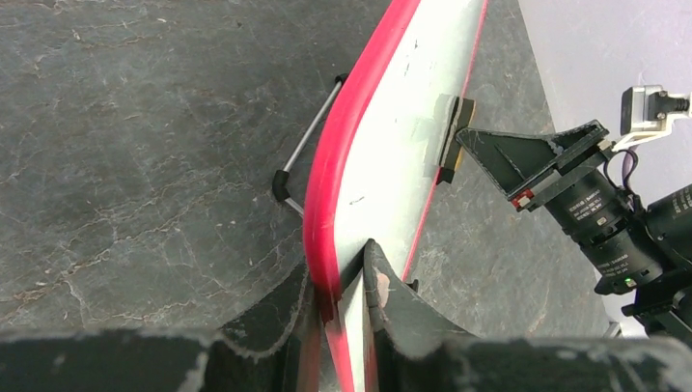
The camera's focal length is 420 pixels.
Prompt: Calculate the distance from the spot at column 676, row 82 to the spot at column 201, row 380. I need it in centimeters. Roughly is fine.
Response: 84

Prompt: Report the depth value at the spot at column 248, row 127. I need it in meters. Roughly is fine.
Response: 0.33

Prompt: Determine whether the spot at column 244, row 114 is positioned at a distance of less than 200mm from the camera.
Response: no

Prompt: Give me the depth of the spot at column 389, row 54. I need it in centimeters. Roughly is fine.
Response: 10

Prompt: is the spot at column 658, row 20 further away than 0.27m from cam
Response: yes

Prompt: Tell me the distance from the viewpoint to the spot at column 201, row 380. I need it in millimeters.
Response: 32

